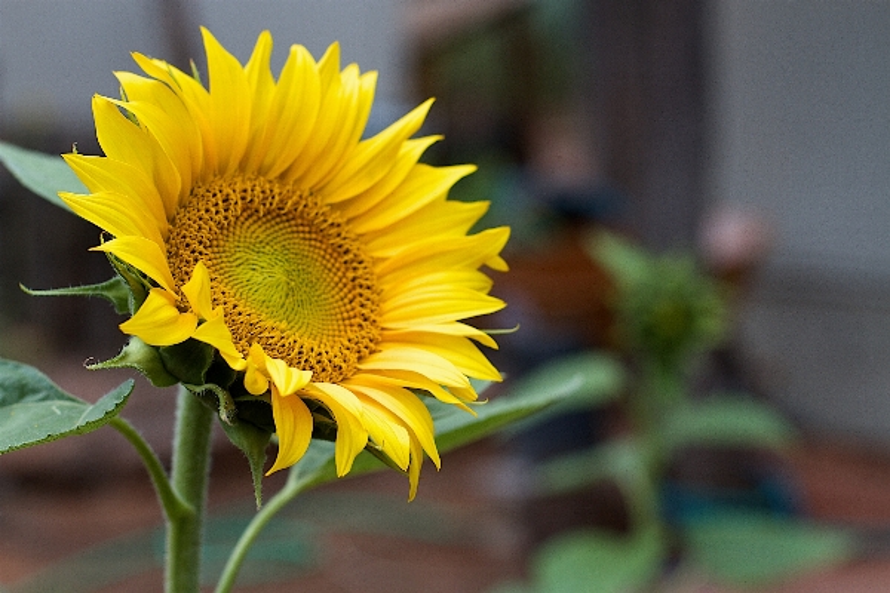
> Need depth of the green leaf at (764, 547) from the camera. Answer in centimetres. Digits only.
108.6
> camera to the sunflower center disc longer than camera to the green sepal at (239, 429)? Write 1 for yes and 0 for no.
1
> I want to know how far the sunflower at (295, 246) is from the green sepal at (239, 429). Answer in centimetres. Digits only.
9.6
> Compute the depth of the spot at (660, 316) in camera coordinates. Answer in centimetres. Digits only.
105.6
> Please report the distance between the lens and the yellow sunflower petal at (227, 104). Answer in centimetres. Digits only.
45.1
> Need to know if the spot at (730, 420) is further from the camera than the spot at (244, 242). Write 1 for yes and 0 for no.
1
